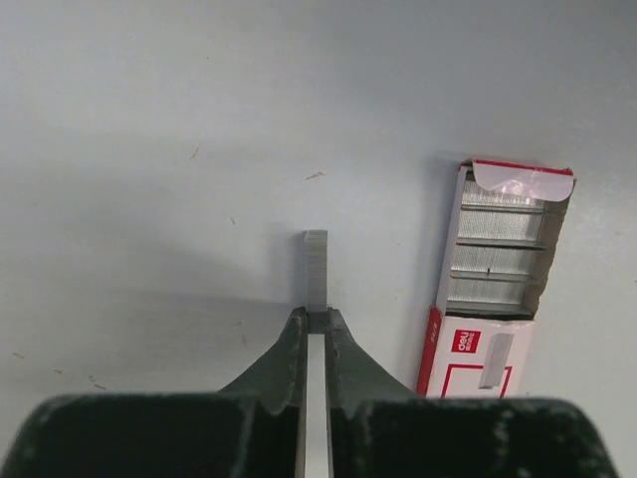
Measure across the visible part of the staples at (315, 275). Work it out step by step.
Physical size ≈ 3.1 cm
Opposite edges: (315, 230), (315, 311)
Size in the image = 311 - 230 = 81 px
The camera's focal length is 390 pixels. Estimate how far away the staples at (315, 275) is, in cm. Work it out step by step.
Depth = focal length * physical size / size in the image = 390 * 3.1 / 81 = 14.9 cm
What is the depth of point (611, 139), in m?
0.138
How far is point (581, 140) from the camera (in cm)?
13.7
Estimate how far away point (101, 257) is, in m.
0.134
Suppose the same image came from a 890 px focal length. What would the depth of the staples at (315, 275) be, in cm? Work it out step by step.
Depth = focal length * physical size / size in the image = 890 * 3.1 / 81 = 34.1 cm
